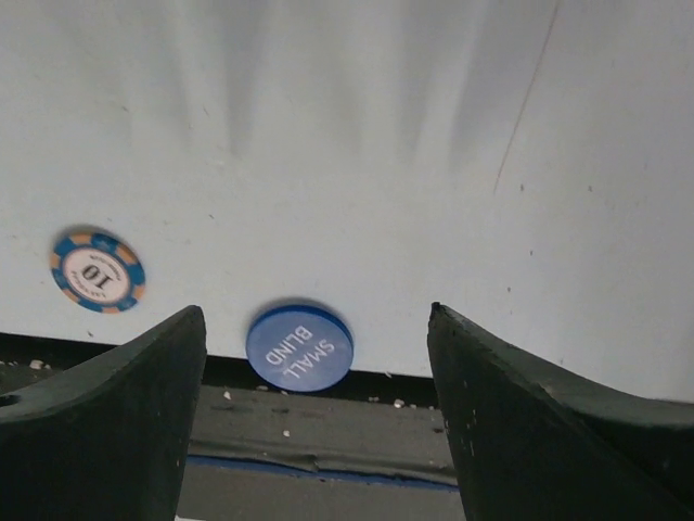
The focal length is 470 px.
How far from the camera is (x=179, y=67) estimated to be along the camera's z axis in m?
0.149

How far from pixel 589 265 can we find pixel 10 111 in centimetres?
22.2

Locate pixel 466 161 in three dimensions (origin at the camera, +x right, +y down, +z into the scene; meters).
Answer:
(0.041, -0.034, 0.165)

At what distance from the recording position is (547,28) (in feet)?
0.468

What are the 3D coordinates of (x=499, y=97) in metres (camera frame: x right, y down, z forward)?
(0.049, -0.053, 0.153)

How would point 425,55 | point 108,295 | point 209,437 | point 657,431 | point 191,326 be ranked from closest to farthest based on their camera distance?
point 657,431 < point 191,326 < point 425,55 < point 108,295 < point 209,437

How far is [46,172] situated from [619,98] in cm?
20.2

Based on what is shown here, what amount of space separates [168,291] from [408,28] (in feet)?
0.453

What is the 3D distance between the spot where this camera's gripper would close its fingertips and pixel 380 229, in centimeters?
4.8

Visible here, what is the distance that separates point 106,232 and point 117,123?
0.047 metres

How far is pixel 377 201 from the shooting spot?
0.173m

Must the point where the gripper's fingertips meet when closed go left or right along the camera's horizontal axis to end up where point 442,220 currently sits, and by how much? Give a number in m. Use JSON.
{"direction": "right", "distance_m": 0.045}

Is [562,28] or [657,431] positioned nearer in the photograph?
[657,431]

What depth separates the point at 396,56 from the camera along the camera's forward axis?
0.147 metres

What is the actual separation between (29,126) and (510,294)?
0.635ft

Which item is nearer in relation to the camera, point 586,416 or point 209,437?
point 586,416

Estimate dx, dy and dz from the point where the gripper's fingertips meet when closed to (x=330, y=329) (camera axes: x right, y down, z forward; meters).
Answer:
(0.002, 0.012, 0.053)

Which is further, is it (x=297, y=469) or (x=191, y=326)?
(x=297, y=469)

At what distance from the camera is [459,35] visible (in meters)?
0.144

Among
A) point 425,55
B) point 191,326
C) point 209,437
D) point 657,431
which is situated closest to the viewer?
point 657,431

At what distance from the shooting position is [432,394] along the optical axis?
22.7 cm

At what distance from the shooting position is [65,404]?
6.9 centimetres

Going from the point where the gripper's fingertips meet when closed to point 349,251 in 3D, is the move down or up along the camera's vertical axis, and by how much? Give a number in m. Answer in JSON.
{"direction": "up", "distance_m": 0.021}

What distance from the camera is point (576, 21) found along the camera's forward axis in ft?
0.464

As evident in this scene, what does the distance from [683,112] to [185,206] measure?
17.3 centimetres

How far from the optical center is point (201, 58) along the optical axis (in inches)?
5.79

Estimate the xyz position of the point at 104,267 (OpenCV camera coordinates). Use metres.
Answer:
(-0.101, 0.003, 0.188)
